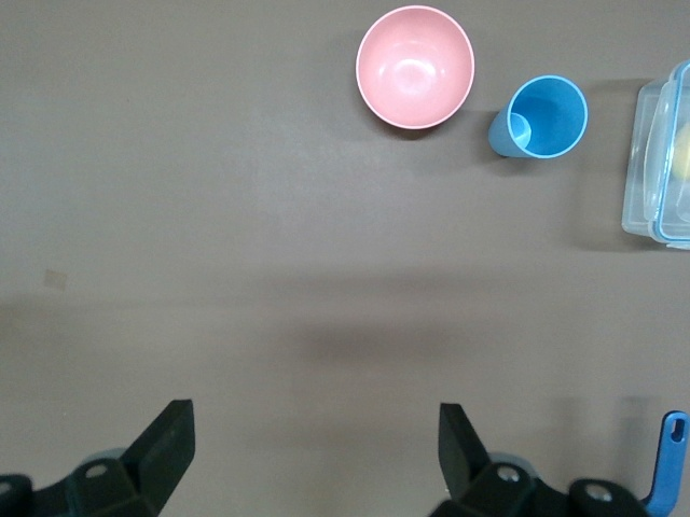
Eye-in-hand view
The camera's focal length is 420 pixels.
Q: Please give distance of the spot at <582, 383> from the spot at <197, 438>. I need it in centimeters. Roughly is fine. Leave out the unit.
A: 55
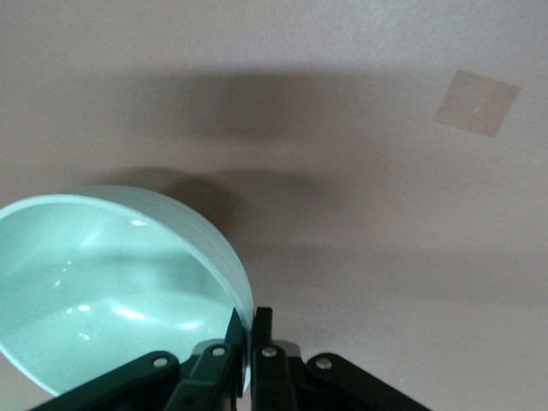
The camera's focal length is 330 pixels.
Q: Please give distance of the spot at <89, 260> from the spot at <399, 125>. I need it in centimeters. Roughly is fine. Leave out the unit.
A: 18
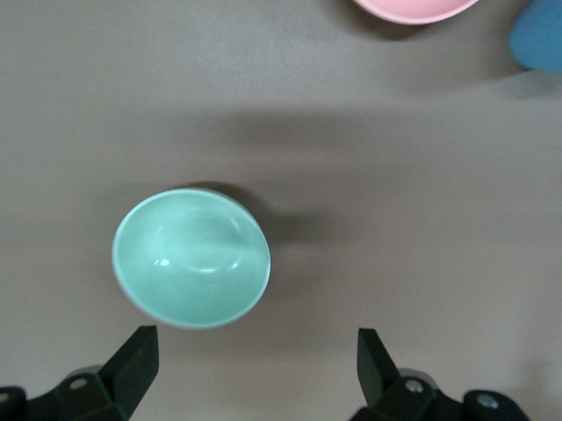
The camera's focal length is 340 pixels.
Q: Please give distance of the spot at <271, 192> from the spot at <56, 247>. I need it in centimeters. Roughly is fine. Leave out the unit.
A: 23
